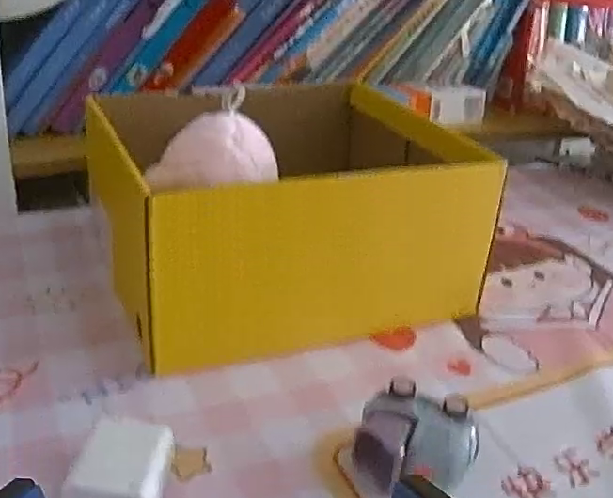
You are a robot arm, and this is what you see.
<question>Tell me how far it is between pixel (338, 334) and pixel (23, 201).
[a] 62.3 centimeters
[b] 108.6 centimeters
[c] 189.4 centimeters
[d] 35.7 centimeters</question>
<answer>d</answer>
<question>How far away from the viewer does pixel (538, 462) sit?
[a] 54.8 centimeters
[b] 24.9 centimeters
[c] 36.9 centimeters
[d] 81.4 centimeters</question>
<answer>c</answer>
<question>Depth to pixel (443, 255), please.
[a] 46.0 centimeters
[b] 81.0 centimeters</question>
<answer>a</answer>
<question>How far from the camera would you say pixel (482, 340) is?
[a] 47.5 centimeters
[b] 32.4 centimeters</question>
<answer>a</answer>
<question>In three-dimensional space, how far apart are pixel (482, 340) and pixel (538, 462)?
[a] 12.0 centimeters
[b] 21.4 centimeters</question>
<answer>a</answer>
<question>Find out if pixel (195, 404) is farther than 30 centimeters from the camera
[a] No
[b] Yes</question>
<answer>b</answer>
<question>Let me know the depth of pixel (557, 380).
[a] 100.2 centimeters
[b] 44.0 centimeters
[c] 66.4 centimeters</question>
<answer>b</answer>
